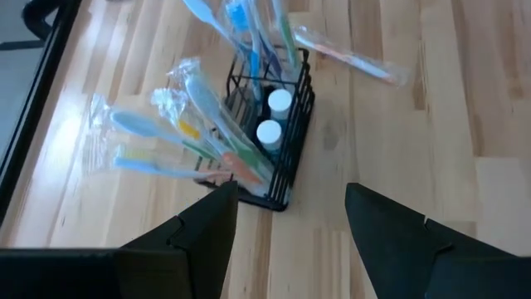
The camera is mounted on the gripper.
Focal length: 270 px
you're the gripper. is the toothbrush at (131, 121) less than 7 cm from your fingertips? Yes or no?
No

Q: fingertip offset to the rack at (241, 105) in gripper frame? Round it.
Head 4 cm to the left, 1 cm up and 18 cm forward.

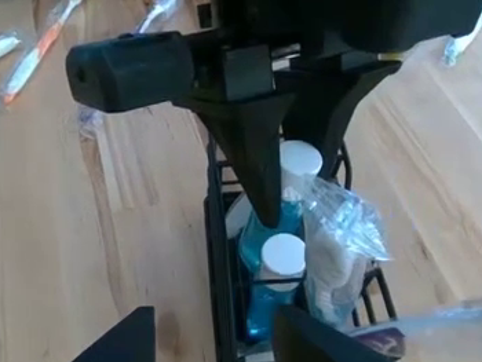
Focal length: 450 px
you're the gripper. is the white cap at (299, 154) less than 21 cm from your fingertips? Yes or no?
Yes

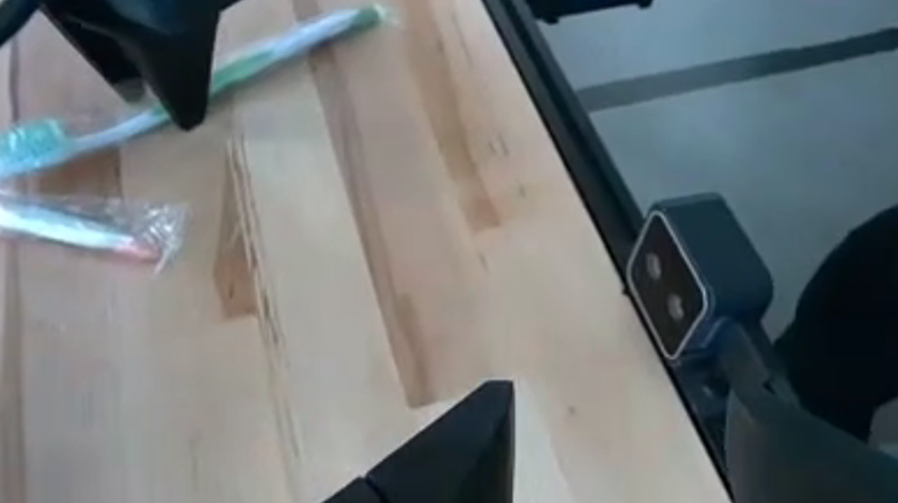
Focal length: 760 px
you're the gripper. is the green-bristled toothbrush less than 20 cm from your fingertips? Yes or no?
No

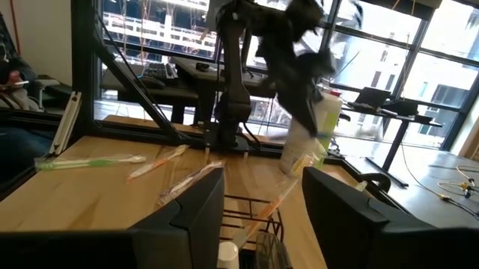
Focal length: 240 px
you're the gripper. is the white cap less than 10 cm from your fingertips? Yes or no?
No

